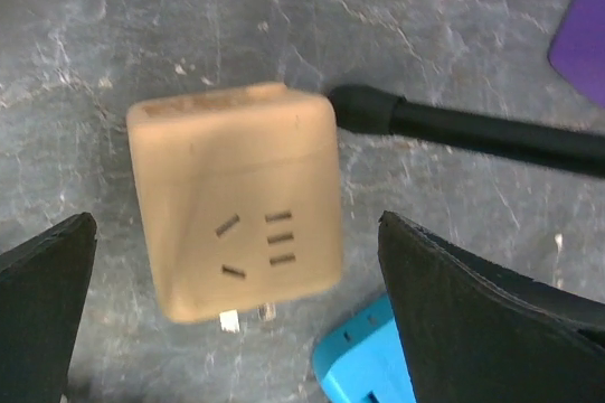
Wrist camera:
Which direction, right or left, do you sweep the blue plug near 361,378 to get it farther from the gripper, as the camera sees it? Right.
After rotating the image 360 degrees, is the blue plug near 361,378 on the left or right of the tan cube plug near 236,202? Right.
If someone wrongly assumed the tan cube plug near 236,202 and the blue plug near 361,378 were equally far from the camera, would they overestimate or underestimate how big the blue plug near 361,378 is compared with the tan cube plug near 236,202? Underestimate.
